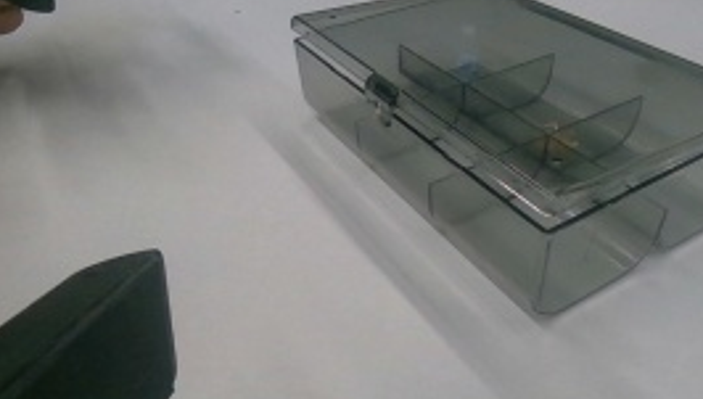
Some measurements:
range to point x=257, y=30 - 0.426 meters.
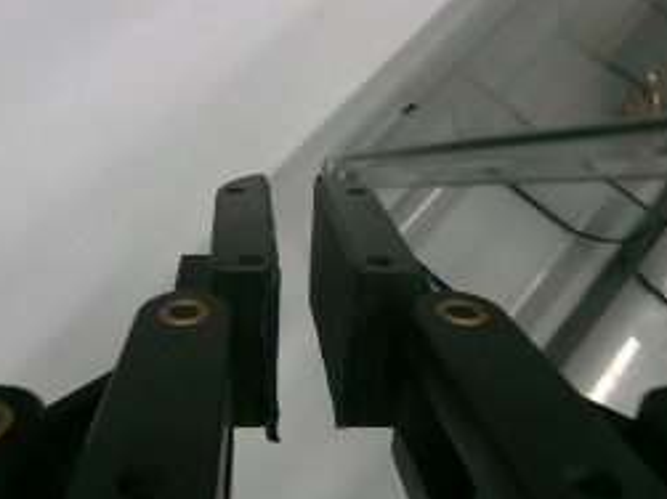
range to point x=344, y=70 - 0.190 meters.
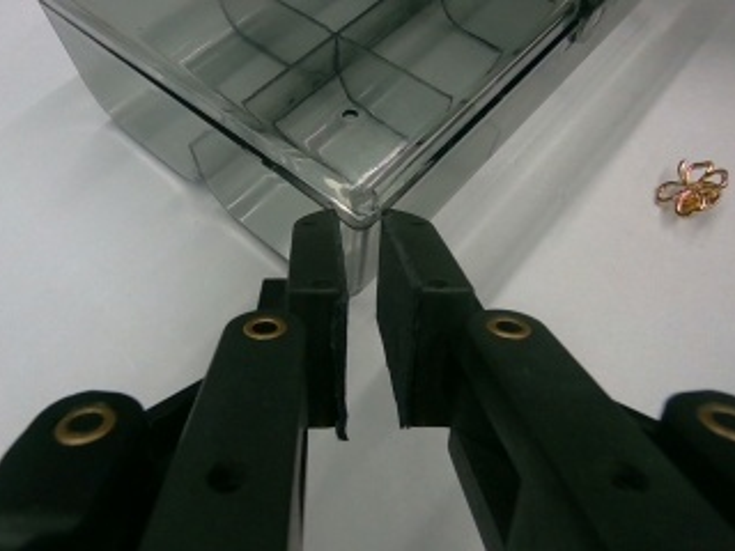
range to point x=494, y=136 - 0.148 meters.
